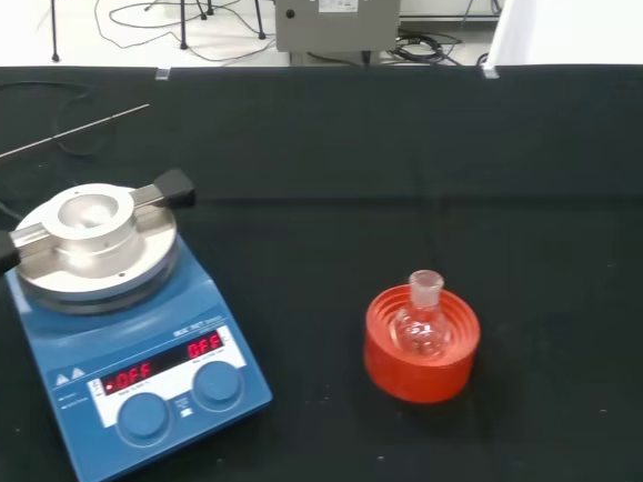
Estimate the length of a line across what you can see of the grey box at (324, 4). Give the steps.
Physical span ≈ 42.0 cm
Opposite edges: (275, 4), (399, 4)
Span in pixels = 399 − 275 = 124 px
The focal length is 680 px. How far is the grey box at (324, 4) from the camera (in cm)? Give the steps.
Distance = focal length × physical span / span in pixels = 680 × 42.0 / 124 = 230.3 cm
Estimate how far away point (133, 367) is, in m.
0.550
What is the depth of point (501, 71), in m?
1.039
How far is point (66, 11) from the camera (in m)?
2.934
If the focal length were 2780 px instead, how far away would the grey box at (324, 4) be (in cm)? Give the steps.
Distance = focal length × physical span / span in pixels = 2780 × 42.0 / 124 = 941.6 cm
